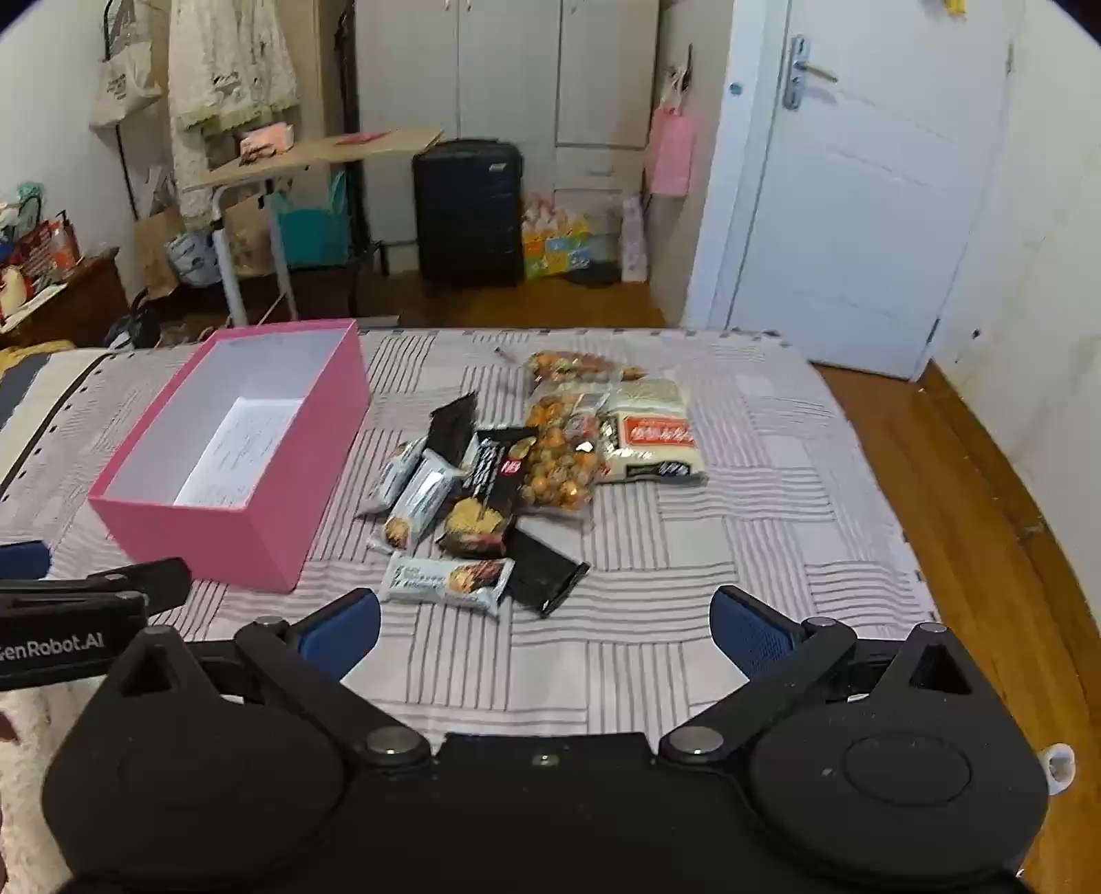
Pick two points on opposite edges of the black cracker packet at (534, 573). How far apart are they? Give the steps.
Actual size ≈ 5.0 cm
Opposite edges: (519, 604), (549, 547)
Size in the image = √((549 − 519)² + (604 − 547)²) = 64 px
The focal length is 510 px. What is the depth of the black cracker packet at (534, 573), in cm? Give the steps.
Distance = focal length × actual size ÷ size in the image = 510 × 5.0 ÷ 64 = 39.8 cm
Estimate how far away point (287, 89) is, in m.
1.232
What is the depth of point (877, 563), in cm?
42.5
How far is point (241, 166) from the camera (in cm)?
89.7
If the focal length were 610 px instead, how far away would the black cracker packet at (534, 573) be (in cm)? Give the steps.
Distance = focal length × actual size ÷ size in the image = 610 × 5.0 ÷ 64 = 47.7 cm
